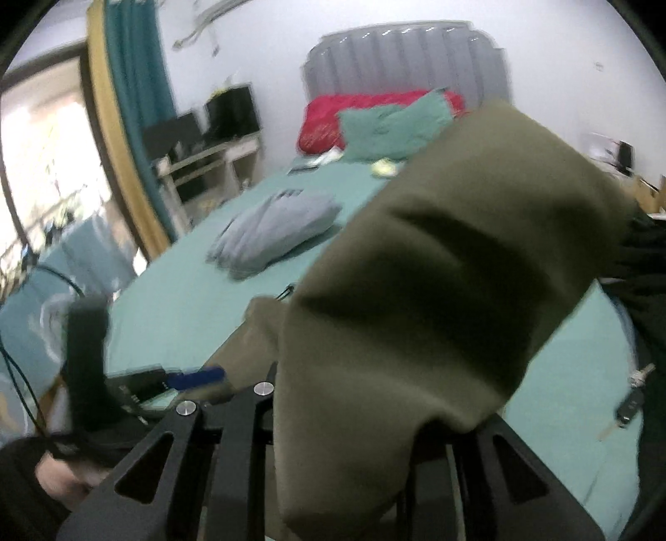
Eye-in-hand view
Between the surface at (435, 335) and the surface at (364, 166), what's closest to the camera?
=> the surface at (435, 335)
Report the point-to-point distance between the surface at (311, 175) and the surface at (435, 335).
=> 1.243 meters
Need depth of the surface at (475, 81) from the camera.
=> 1.081 meters
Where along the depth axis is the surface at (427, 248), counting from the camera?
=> 0.057 meters
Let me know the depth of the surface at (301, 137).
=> 1.389 meters
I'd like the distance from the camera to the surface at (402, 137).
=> 1.003 meters
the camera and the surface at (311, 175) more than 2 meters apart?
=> no
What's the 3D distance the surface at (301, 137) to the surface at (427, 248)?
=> 1.576 meters
